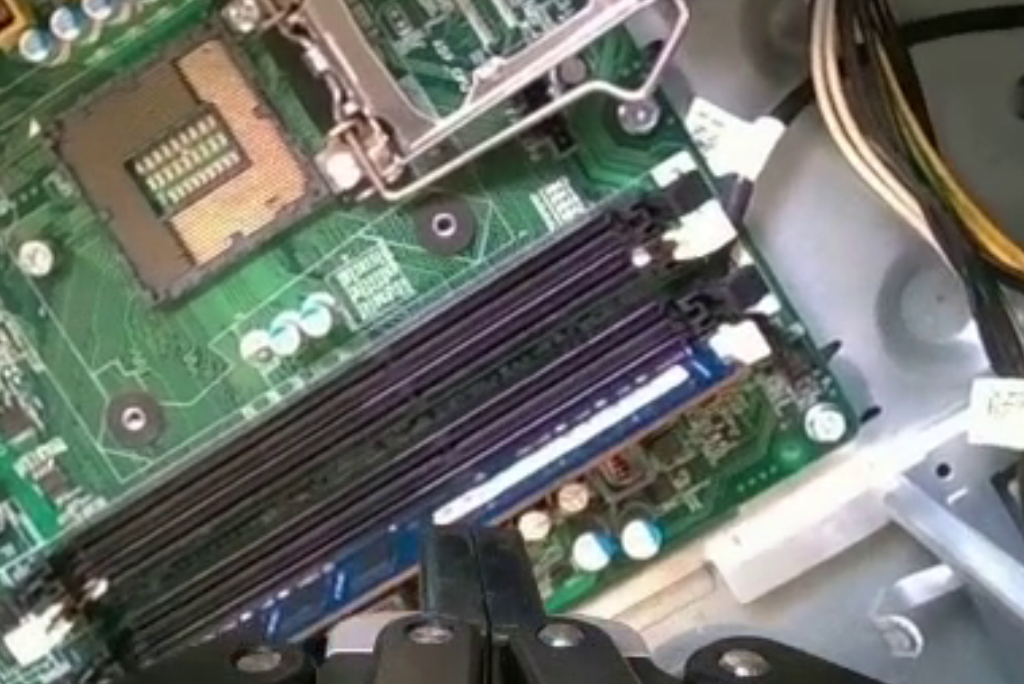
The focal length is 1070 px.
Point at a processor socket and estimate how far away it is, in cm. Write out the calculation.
Pixel: (190, 166)
Edges: (130, 76), (245, 253)
Apparent size = √((245 − 130)² + (253 − 76)²) = 211 px
True size ≈ 4.1 cm
Depth = focal length × true size / apparent size = 1070 × 4.1 / 211 = 20.8 cm
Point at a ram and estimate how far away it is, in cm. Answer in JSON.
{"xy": [571, 444], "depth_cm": 19.5}
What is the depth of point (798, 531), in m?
0.223
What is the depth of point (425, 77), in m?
0.208
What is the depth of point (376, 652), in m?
0.113
